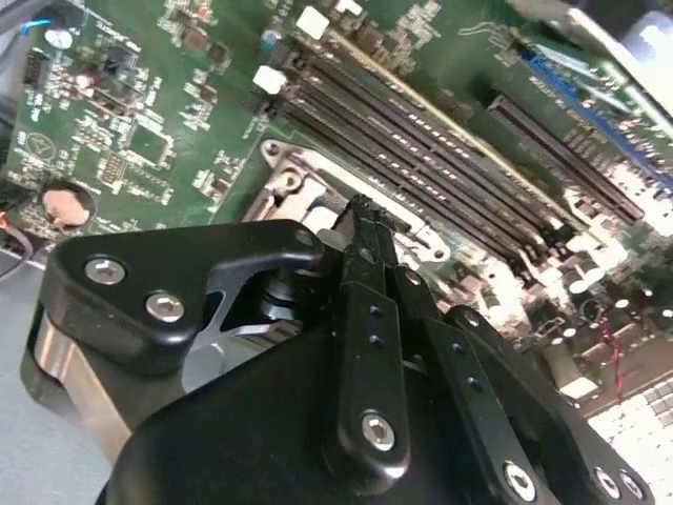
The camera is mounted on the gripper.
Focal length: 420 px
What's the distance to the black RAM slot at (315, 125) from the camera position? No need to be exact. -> 17 cm
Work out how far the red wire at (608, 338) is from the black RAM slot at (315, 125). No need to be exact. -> 19 cm
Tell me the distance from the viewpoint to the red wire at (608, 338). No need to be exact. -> 22 cm
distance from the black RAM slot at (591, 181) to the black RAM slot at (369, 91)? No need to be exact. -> 10 cm
